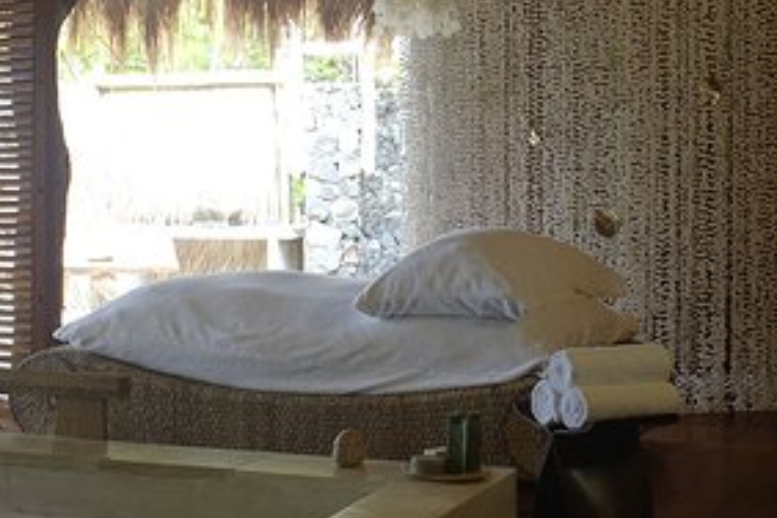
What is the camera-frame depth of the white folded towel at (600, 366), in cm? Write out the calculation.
Opposite edges: (543, 369), (673, 361)
Physical size across the line of sight ≈ 32.9 cm
Size in pixels = √((673 − 543)² + (369 − 361)²) = 130 px
Focal length ≈ 1680 px
Depth = focal length × physical size / size in pixels = 1680 × 32.9 / 130 = 425.2 cm
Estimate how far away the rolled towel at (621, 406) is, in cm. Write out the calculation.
Opposite edges: (557, 410), (683, 397)
Physical size across the line of sight ≈ 30.7 cm
Size in pixels = √((683 − 557)² + (410 − 397)²) = 127 px
Depth = focal length × physical size / size in pixels = 1680 × 30.7 / 127 = 406.1 cm
